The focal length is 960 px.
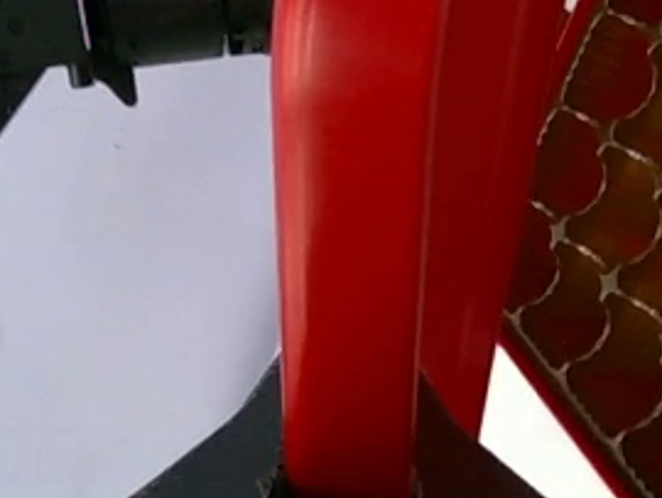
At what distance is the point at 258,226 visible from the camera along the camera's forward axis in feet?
2.551

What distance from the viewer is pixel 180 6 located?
0.396 metres

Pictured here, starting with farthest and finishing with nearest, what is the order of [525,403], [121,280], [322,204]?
[121,280] > [525,403] > [322,204]

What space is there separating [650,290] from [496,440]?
16.5cm

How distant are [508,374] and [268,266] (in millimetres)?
341

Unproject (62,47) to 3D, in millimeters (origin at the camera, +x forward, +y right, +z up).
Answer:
(384, -106, 80)

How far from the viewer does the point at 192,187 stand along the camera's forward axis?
749 mm

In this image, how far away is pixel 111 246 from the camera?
2.471 ft

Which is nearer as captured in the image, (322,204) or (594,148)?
(322,204)

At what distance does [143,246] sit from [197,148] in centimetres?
9.0

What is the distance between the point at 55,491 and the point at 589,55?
629 mm

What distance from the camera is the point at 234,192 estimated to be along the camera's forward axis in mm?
760

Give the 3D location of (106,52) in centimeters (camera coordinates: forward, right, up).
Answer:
(39.5, -9.1, 8.0)

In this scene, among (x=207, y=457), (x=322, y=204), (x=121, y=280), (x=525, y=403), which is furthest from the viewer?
(x=121, y=280)

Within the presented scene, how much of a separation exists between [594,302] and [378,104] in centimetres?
31.2

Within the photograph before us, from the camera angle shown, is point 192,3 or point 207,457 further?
point 192,3

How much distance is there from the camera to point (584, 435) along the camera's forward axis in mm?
332

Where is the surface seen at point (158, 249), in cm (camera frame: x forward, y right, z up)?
(76.3, -13.6, 0.0)

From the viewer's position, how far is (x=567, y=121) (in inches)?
15.64

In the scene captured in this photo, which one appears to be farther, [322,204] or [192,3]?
[192,3]

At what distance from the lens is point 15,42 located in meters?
0.380

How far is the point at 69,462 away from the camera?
0.823 meters
